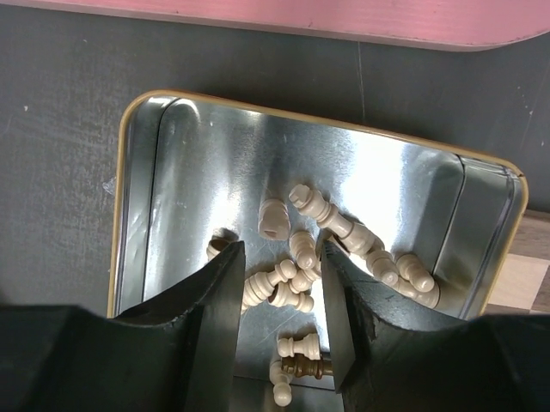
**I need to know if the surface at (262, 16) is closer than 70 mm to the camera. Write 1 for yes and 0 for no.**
0

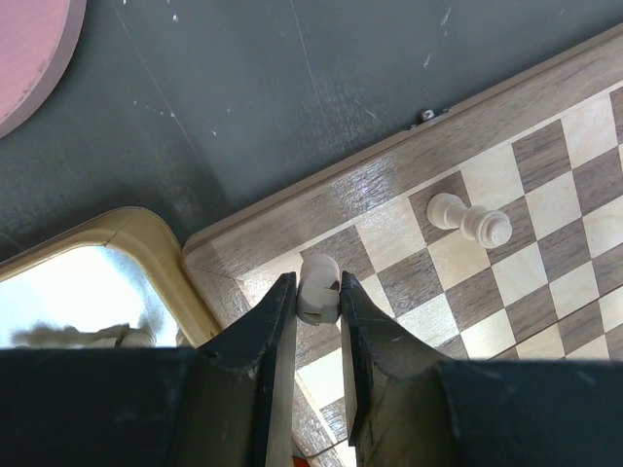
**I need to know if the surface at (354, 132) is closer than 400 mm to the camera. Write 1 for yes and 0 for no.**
1

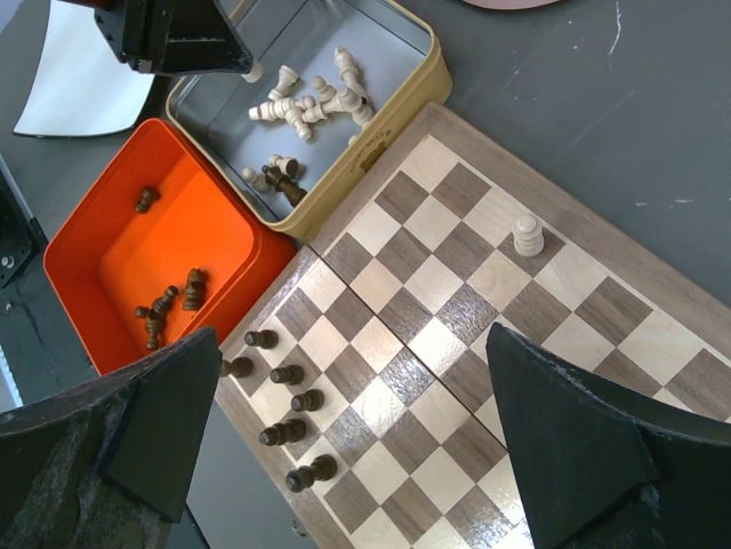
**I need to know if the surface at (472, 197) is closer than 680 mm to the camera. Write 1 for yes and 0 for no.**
1

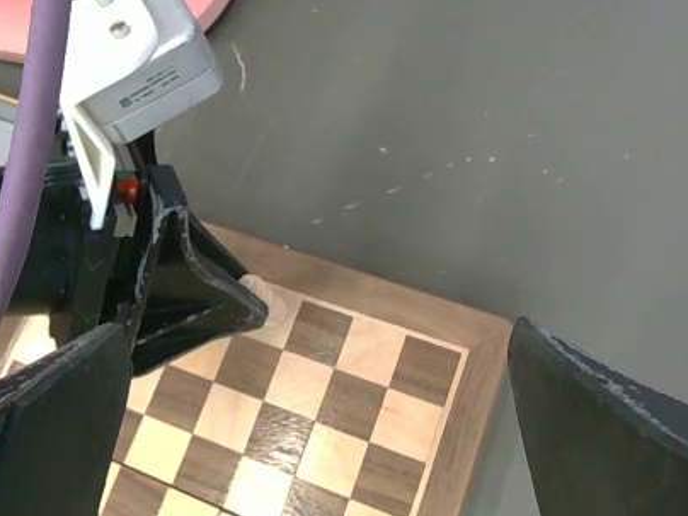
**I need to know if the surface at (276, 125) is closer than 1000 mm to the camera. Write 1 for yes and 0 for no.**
1

